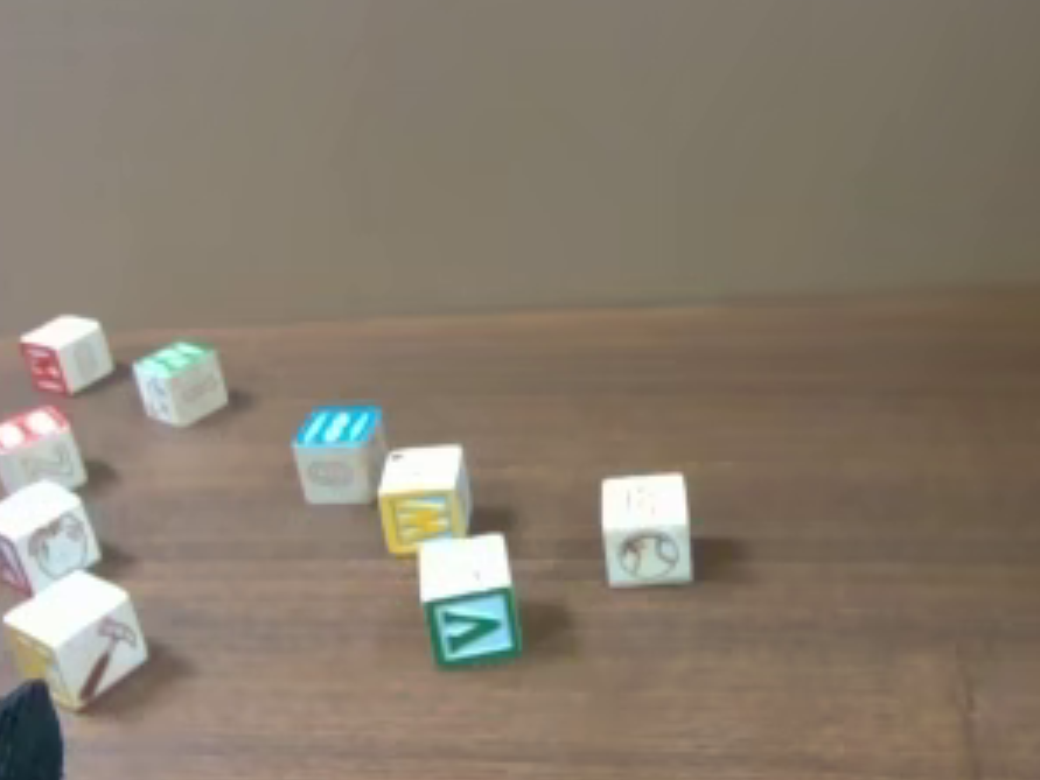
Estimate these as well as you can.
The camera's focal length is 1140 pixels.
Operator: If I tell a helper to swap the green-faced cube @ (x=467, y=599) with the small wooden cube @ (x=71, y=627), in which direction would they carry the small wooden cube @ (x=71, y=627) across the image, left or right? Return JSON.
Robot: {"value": "right"}
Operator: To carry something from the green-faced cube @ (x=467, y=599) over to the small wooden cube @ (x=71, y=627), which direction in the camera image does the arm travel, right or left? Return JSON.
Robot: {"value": "left"}
